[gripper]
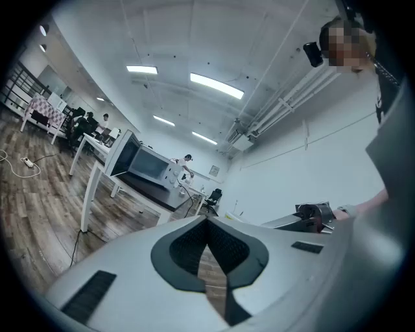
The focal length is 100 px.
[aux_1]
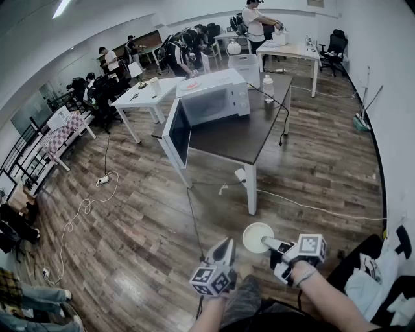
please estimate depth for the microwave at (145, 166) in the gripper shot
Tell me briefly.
0.74 m or so.
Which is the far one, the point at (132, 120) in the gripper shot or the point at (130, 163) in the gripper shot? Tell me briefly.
The point at (132, 120) in the gripper shot, by depth.
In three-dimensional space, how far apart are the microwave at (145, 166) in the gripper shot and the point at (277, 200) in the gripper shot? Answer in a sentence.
It comes to 1.94 m.
